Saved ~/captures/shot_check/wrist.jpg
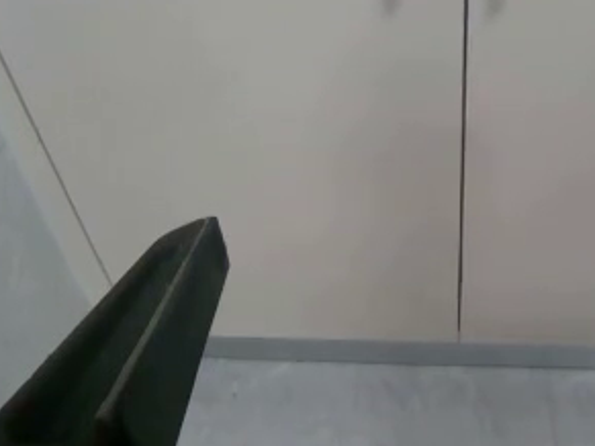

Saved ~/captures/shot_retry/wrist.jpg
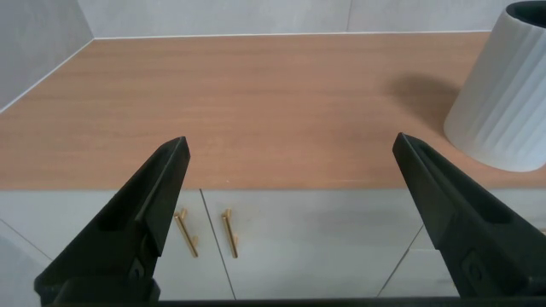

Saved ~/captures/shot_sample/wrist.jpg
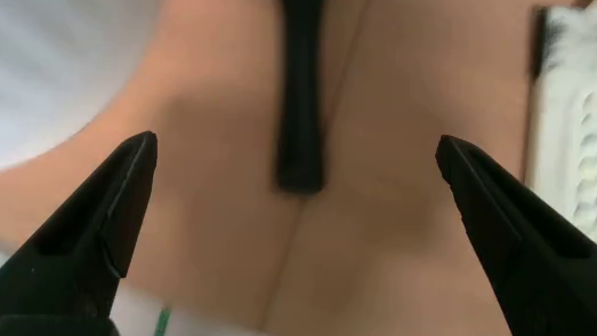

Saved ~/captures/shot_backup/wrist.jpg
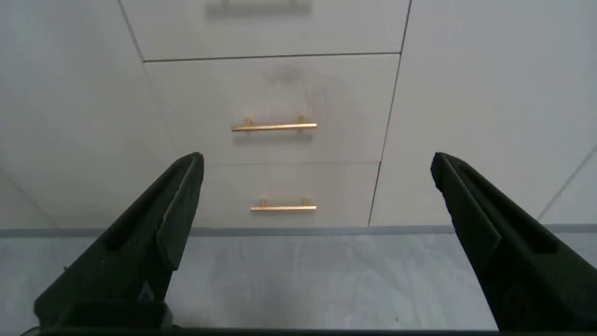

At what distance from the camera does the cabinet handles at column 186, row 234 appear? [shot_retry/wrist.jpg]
0.521 m
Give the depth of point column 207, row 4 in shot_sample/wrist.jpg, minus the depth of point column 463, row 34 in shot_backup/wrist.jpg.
-0.255 m
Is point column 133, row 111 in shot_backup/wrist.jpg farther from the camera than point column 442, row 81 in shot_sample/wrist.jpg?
yes
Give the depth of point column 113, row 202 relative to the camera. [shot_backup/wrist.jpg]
0.747 m
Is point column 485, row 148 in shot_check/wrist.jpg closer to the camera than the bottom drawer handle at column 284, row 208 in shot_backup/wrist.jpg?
yes
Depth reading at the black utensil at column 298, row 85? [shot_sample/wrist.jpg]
0.180 m
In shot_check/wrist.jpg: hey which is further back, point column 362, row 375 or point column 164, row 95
point column 362, row 375
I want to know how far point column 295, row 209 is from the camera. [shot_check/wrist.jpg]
0.710 m
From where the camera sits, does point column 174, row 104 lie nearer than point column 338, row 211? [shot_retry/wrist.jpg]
no
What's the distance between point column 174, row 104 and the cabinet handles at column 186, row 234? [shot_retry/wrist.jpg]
0.262 m
